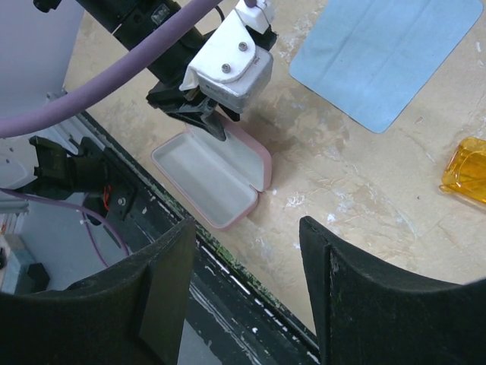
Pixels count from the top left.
How far off is the sunglasses located at (x=467, y=169) from whoever took this picture? A rough figure will do.
approx. 10 in
What's the distance from my viewpoint to point (x=202, y=198)? A rough figure will do.
approx. 15 in
What's the camera's distance to point (x=451, y=45)? A rough figure will do.
approx. 10 in
Can you tell how far point (x=385, y=89) is from the camera? A rough figure will do.
approx. 12 in
How far away does point (x=198, y=72) sit from the point where this was shot? A rough figure will do.
approx. 8 in
How far is point (x=188, y=344) away from the sunglasses located at (x=467, y=169)? A rough figure will do.
approx. 16 in
